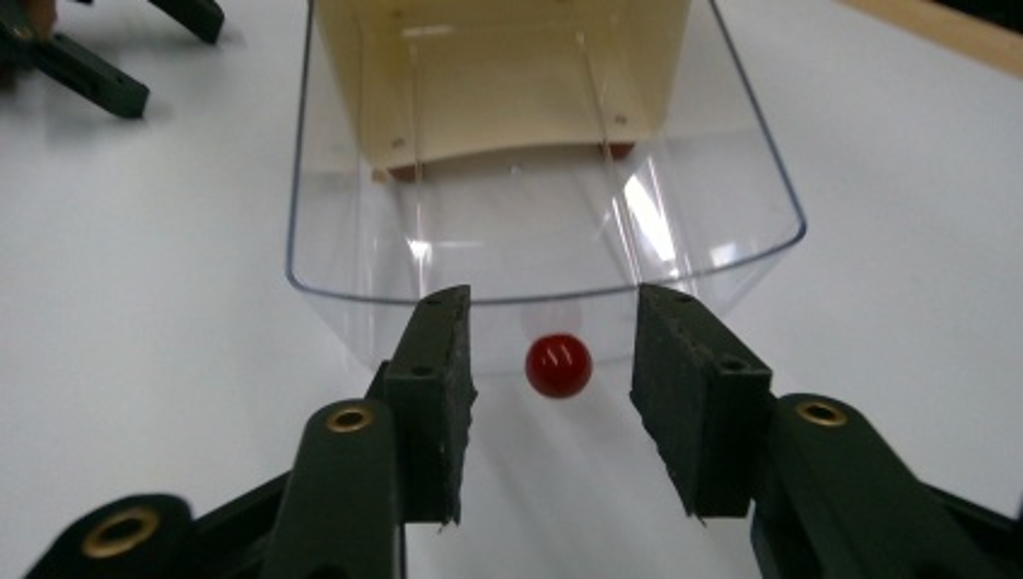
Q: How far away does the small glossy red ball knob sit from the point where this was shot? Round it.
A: 13 cm
